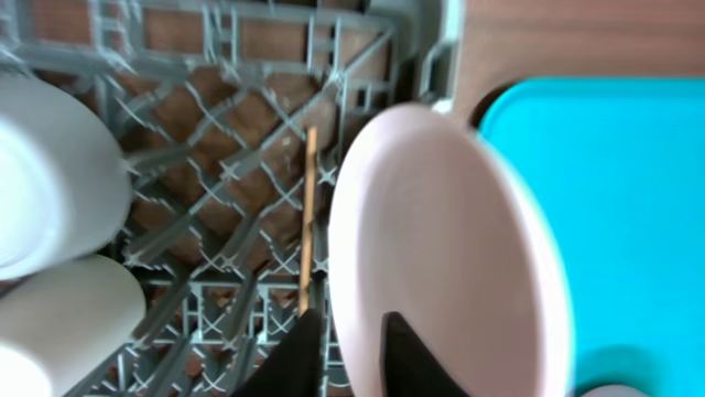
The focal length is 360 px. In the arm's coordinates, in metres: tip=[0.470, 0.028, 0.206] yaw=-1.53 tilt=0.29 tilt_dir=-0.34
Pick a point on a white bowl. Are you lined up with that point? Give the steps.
White bowl: at (444, 253)
Going straight down, the gripper lands at: (325, 197)
Offset right in the image ≈ 0.053 m
Offset up in the image ≈ -0.006 m
Image right, in the arm's axes = (cos(yaw), sin(yaw)) = (cos(-1.53), sin(-1.53)) = (0.041, -0.999)
Image up, in the arm's axes = (-sin(yaw), cos(yaw)) = (0.999, 0.041)
Move = offset right × image right + offset up × image up = 0.053 × (0.041, -0.999) + (-0.006) × (0.999, 0.041) = (-0.004, -0.053) m
New position = tip + move = (0.470, 0.028) + (-0.004, -0.053) = (0.466, -0.025) m
Distance to move = √((-0.004)² + (-0.053)²) = 0.053 m
Lined up (within 0.02 m)? 0.053 ≥ 0.02, so no
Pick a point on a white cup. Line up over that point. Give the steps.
White cup: at (64, 180)
Going straight down, the gripper lands at: (325, 197)
Offset right in the image ≈ -0.138 m
Offset up in the image ≈ 0.026 m
Image right, in the arm's axes = (cos(yaw), sin(yaw)) = (cos(-1.53), sin(-1.53)) = (0.041, -0.999)
Image up, in the arm's axes = (-sin(yaw), cos(yaw)) = (0.999, 0.041)
Move = offset right × image right + offset up × image up = -0.138 × (0.041, -0.999) + 0.026 × (0.999, 0.041) = (0.020, 0.139) m
New position = tip + move = (0.470, 0.028) + (0.020, 0.139) = (0.490, 0.167) m
Distance to move = √(0.020² + 0.139²) = 0.140 m
Already lined up (within 0.02 m)? 0.140 ≥ 0.02, so no
